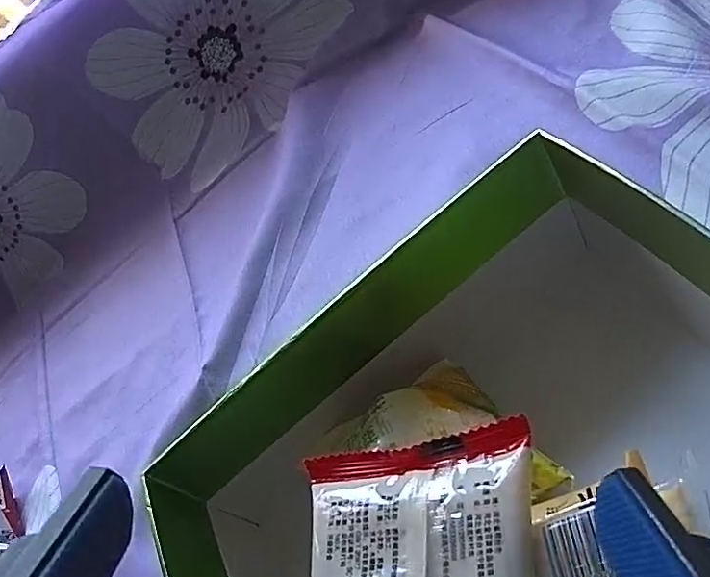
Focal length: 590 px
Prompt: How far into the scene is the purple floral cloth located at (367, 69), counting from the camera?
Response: ~406 mm

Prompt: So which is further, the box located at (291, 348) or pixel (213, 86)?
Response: pixel (213, 86)

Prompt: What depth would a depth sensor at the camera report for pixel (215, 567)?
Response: ~199 mm

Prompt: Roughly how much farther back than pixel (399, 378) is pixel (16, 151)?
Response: ~267 mm

